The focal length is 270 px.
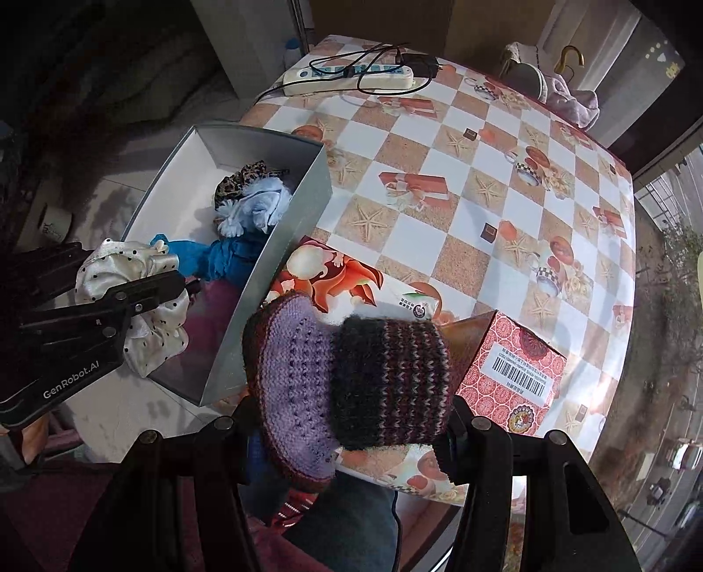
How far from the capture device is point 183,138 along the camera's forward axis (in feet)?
0.840

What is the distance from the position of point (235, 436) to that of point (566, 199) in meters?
0.516

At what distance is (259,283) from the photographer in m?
0.243

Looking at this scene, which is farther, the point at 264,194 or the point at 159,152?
the point at 159,152

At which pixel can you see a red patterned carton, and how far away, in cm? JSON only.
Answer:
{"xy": [509, 378], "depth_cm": 15.3}

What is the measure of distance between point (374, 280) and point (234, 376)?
0.176 metres

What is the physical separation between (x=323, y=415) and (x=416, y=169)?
0.356 m

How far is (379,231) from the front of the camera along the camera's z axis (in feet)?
1.080

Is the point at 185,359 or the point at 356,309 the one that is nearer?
the point at 356,309

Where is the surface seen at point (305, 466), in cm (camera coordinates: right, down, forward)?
(-1.6, 5.3, 7.5)

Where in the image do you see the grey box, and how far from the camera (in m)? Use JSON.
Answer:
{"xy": [281, 229], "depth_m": 0.240}

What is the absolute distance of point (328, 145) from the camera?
35.3 centimetres

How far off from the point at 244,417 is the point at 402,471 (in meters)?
0.272

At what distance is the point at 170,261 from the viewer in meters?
0.141

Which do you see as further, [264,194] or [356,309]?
[356,309]

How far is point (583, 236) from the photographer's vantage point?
318 millimetres

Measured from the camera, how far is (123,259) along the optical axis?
125 millimetres

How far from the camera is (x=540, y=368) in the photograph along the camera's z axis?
15.3 cm

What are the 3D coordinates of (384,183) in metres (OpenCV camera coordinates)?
(0.040, -0.157, 0.340)
